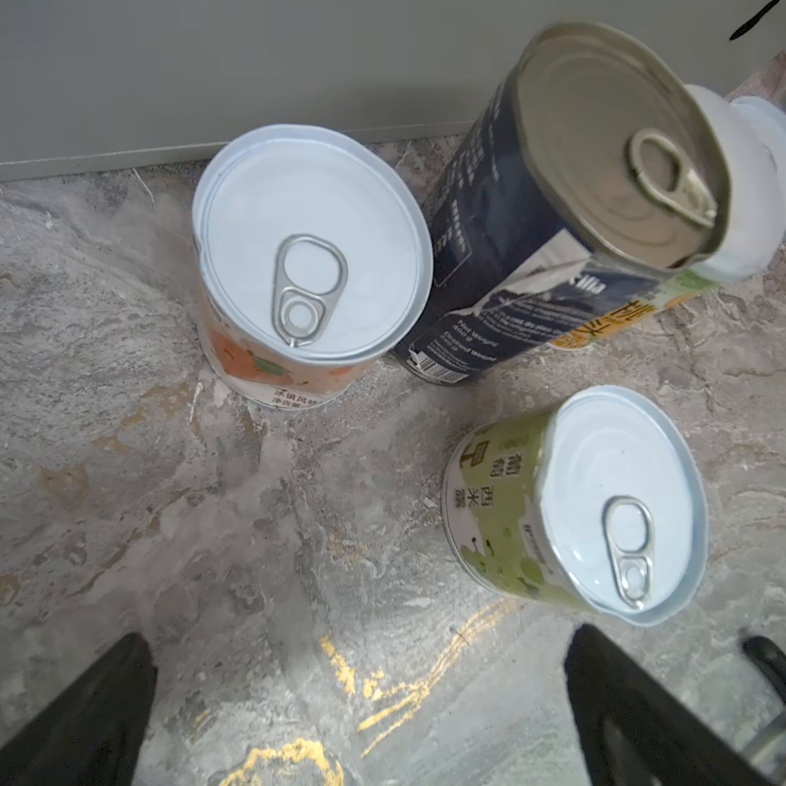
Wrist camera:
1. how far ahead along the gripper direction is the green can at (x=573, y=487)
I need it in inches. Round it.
2 inches
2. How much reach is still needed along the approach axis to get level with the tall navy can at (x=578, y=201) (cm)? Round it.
6 centimeters
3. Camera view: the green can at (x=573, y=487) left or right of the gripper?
right
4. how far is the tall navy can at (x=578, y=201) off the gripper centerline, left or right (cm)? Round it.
6 centimeters to the right
